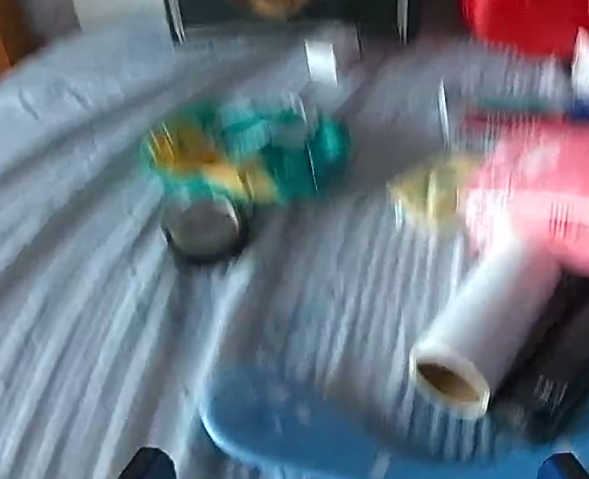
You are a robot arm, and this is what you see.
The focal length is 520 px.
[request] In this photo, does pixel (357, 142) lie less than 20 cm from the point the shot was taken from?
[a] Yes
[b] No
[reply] [b] No
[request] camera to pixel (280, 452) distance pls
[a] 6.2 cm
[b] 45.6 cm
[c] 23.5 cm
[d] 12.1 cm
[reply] [c] 23.5 cm
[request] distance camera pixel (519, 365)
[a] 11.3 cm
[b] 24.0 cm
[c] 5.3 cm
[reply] [b] 24.0 cm
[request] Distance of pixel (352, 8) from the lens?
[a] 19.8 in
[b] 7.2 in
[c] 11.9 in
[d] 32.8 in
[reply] [a] 19.8 in
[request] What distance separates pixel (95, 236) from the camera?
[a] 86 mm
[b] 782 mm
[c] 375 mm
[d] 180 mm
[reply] [c] 375 mm
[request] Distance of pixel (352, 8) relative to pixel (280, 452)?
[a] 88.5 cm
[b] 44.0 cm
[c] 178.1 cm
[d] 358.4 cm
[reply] [b] 44.0 cm
